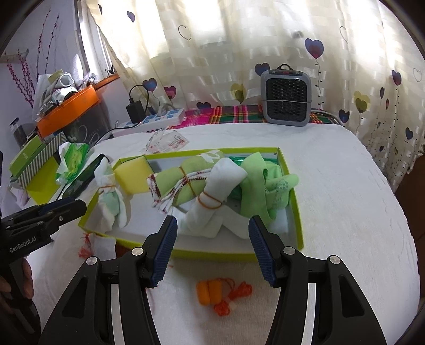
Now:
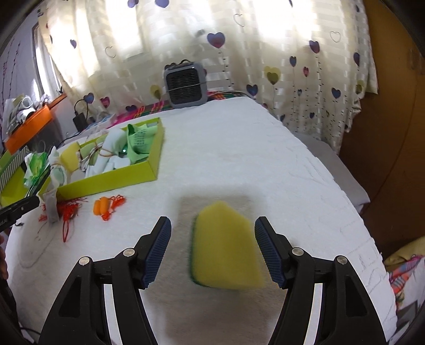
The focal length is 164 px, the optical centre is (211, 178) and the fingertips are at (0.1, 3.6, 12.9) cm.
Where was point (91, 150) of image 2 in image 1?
[176, 183]
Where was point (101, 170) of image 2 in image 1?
[202, 228]
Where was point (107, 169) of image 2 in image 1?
[212, 226]
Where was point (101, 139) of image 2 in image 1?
[190, 166]
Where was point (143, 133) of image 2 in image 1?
[285, 189]
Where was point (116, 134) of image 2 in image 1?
[234, 176]
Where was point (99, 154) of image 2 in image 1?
[198, 200]
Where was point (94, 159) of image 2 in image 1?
[180, 197]
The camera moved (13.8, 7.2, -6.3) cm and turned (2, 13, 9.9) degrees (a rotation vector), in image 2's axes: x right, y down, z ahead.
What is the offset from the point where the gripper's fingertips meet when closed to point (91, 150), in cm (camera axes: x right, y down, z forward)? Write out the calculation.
Match in image 1: (176, 183)
Lens distortion: too large to triangulate
Depth ~ 23.8 cm
Right of the camera ~ -22.0 cm
Down from the camera ~ -5.1 cm
From the fingertips = (right, down, depth) - fingertips = (-22.0, -5.1, 23.8) - (0.1, 3.6, 12.9) = (-22.1, -8.7, 10.9) cm
Is that point where the fingertips would close? no
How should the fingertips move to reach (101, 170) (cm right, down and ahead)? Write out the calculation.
Match in image 1: (202, 228)
Lens distortion: too large to triangulate
Depth ~ 21.8 cm
Right of the camera ~ -17.4 cm
Down from the camera ~ -1.2 cm
From the fingertips = (right, down, depth) - fingertips = (-17.4, -1.2, 21.8) - (0.1, 3.6, 12.9) = (-17.5, -4.8, 8.9) cm
Is that point where the fingertips would close? no
